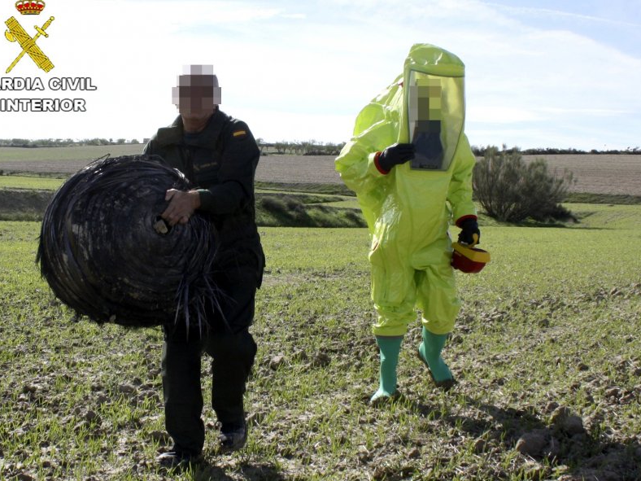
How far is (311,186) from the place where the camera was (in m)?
51.9

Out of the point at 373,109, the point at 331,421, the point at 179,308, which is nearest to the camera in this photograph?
the point at 179,308

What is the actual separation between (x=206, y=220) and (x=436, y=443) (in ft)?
6.14

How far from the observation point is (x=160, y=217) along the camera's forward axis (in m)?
3.47

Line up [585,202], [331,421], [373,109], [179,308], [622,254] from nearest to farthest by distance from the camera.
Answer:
[179,308] → [331,421] → [373,109] → [622,254] → [585,202]

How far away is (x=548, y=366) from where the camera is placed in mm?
5875

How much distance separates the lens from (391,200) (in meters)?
4.93

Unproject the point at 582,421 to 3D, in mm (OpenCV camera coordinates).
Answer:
(1645, 1132, 4484)

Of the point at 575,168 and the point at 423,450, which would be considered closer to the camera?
the point at 423,450

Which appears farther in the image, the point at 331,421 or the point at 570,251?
the point at 570,251

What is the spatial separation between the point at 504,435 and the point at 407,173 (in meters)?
1.77

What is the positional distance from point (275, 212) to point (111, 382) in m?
28.1

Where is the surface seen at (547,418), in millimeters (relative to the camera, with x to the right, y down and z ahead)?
(1459, 1147, 4605)

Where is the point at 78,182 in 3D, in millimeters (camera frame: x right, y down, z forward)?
(-1173, -280, 3467)

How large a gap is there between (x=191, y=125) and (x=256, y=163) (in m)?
0.41

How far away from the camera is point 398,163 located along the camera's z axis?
15.4 feet

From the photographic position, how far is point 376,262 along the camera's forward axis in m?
5.00

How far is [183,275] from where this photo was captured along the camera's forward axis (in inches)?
141

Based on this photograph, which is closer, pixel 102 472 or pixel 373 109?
pixel 102 472

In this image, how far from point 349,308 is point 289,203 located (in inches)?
1016

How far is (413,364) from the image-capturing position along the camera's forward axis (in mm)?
6047

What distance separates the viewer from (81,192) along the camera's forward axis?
11.1 ft

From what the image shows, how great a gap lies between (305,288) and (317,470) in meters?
6.47
